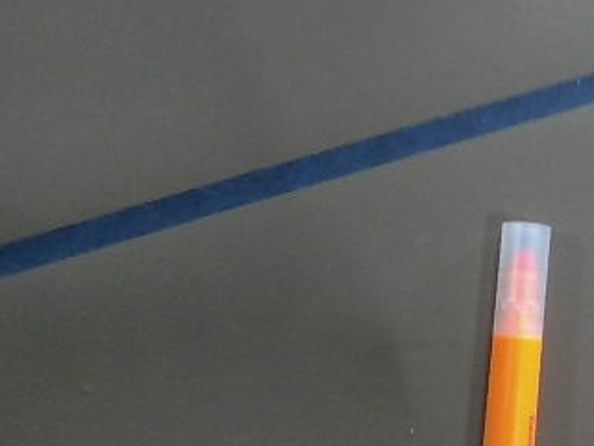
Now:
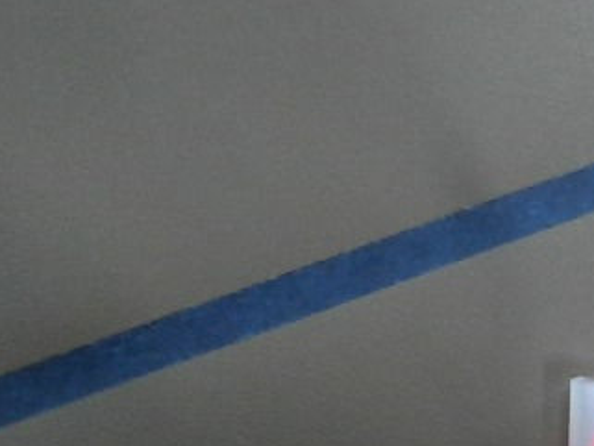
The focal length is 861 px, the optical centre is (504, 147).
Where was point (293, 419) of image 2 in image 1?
[325, 240]
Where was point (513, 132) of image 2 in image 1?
[476, 69]
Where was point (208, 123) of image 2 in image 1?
[280, 53]
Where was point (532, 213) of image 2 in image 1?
[485, 121]
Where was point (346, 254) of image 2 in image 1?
[364, 140]
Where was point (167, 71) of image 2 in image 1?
[255, 19]
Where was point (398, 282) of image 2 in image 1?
[397, 159]
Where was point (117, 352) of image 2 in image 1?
[216, 192]
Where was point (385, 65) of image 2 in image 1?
[396, 23]
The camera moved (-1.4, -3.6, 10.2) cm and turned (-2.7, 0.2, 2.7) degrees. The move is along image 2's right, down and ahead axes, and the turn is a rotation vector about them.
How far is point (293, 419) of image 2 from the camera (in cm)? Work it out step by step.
Match in image 1: (325, 240)
Lens distortion: small
Corrected for the turn = (325, 240) rotated by (2.7, -0.2, -2.7) degrees = (326, 208)
Disparity in y = 208 − 419 = -211 px
Pixels from centre = 208 − 147 = 61 px
Depth = (focal length × move down − pixels from centre × move ahead) / disparity = (861 × (-3.6) − 61 × 10.2) / (-211) = (-3099.6 − 622.2) / (-211) = -3721.8 / (-211) = 17.6 cm
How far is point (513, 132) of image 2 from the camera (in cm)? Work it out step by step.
Match in image 1: (476, 69)
Lens distortion: small
Corrected for the turn = (476, 69) rotated by (2.7, -0.2, -2.7) degrees = (468, 29)
Disparity in y = 29 − 132 = -103 px
Pixels from centre = 29 − 147 = -118 px
Depth = (focal length × move down − pixels from centre × move ahead) / disparity = (861 × (-3.6) − (-118) × 10.2) / (-103) = (-3099.6 − (-1203.6)) / (-103) = -1896 / (-103) = 18.4 cm
